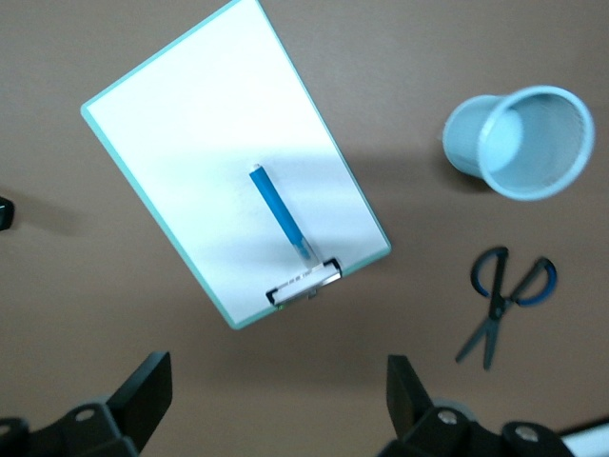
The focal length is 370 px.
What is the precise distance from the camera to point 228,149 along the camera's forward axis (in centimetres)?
40.1

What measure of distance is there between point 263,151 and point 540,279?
0.355m

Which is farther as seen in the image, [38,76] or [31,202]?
[31,202]

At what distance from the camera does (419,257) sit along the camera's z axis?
429 millimetres

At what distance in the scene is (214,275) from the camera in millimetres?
444

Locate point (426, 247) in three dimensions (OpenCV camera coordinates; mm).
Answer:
(139, 20, 426)

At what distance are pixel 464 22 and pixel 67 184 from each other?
46.2cm

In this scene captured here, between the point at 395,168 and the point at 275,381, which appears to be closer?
the point at 395,168

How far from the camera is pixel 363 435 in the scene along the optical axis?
506mm

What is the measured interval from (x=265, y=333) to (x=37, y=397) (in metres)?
0.340

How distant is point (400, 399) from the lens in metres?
0.128

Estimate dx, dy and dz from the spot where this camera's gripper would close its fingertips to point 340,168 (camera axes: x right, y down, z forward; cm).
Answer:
(4.7, -12.7, 23.7)

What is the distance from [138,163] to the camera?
0.409m

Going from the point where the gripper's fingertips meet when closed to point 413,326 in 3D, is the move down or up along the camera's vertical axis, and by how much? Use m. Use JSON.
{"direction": "down", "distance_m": 0.059}

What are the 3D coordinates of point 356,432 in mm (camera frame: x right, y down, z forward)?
(68, 280, 505)

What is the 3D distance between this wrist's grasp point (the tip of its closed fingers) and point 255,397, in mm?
375

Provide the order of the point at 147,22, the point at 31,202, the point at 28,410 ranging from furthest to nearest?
the point at 28,410, the point at 31,202, the point at 147,22

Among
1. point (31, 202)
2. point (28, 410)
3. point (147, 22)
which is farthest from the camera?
point (28, 410)

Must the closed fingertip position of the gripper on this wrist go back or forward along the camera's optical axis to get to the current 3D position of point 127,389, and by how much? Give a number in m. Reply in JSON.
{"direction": "back", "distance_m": 0.044}

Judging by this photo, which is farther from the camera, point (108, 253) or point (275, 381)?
point (275, 381)

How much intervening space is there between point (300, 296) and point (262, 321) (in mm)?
60

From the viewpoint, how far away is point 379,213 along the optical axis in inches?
16.43

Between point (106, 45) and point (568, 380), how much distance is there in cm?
67.2

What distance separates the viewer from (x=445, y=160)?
39.7 centimetres

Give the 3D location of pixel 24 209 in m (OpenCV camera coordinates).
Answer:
(-0.335, -0.024, 0.432)

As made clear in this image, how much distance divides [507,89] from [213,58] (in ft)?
0.995

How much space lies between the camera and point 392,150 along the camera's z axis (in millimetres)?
397
